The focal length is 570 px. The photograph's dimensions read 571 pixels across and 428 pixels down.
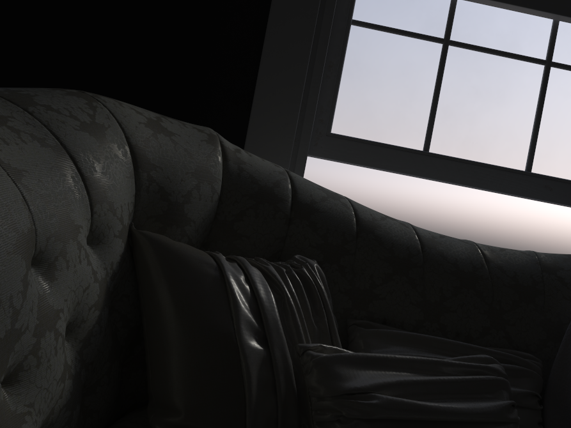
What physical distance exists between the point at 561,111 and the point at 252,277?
167 cm

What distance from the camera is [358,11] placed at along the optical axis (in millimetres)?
2249

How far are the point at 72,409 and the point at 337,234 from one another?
2.76 feet

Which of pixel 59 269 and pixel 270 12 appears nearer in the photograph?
pixel 59 269

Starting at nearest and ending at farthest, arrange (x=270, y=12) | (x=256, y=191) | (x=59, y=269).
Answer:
1. (x=59, y=269)
2. (x=256, y=191)
3. (x=270, y=12)

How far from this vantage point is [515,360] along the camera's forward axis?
146 centimetres

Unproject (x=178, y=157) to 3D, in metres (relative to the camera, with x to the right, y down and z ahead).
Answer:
(-0.26, -0.14, 1.37)

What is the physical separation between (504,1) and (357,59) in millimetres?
606

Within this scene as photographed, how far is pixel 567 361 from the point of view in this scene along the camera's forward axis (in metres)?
1.46

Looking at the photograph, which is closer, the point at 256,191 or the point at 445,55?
the point at 256,191

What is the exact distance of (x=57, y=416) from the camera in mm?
927

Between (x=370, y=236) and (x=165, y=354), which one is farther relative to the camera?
(x=370, y=236)

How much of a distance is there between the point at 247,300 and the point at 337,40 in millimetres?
1361

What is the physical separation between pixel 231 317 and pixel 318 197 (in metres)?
0.60

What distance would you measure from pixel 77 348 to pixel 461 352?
0.95 meters

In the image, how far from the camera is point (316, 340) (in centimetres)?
130

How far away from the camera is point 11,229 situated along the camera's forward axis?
769mm

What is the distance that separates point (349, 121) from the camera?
88.5 inches

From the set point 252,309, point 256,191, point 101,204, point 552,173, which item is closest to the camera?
point 101,204

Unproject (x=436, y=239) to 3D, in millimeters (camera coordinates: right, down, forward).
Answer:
(459, 79, 1711)

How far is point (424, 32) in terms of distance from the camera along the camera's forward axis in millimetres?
2259

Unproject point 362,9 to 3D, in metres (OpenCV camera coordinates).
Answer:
(0.31, -0.81, 2.25)

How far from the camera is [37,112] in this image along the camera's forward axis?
104cm
